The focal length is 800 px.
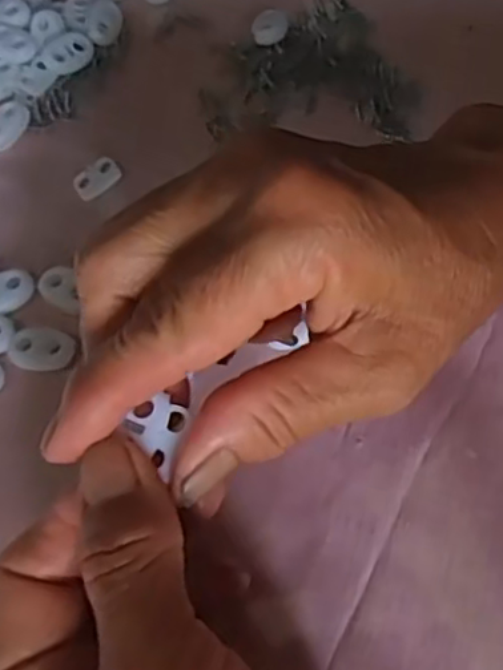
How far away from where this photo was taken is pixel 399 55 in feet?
1.080

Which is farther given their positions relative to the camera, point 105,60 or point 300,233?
point 105,60

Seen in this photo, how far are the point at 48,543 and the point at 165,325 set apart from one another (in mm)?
62

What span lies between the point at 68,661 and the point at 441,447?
4.85 inches

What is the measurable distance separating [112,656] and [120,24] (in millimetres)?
272

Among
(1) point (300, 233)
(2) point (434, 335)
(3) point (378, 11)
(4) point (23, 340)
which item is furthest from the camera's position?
(3) point (378, 11)

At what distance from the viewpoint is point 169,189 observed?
0.204 m

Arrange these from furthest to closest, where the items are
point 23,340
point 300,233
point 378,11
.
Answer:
point 378,11 → point 23,340 → point 300,233

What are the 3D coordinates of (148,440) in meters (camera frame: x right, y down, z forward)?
(-0.025, 0.026, 0.206)

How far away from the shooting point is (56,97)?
0.339 m

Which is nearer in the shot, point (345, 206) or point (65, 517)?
point (345, 206)

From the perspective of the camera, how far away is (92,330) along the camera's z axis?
0.206 m

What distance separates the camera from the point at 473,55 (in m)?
0.328

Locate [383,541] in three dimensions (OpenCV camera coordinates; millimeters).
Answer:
(41, 63, 250)

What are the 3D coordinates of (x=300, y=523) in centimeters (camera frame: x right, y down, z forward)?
(1.6, 5.8, 25.7)

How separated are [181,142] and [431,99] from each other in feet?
0.342

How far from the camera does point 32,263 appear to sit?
31.3 centimetres

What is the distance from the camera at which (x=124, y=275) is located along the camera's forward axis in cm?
20.0

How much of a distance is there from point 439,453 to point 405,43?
0.180 metres

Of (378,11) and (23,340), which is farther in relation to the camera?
(378,11)

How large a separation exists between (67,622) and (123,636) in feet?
0.117

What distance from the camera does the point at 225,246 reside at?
0.186 metres

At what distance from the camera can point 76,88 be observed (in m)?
0.342
